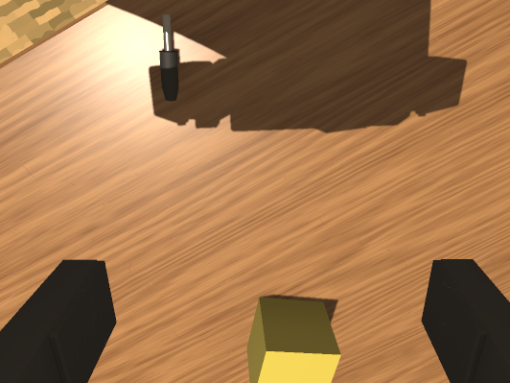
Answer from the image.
In the pointing direction, the distance still to close between the jaws and the plug at column 169, row 63 is 130 millimetres.
Lining my fingers up with the plug at column 169, row 63 takes a sideways move of 53 millimetres to the left.
My fingers reach the cube at column 290, row 353 once I move 11 millimetres to the right, 130 millimetres down and 99 millimetres forward.
To be level with the spot at column 64, row 53, the gripper must still advance 132 millimetres.
The TCP must translate sideways to align with the spot at column 153, row 245, by 77 millimetres to the left.
Projected onto the approach axis, the distance from the fingertips to the spot at column 153, row 245 comes to 138 millimetres.
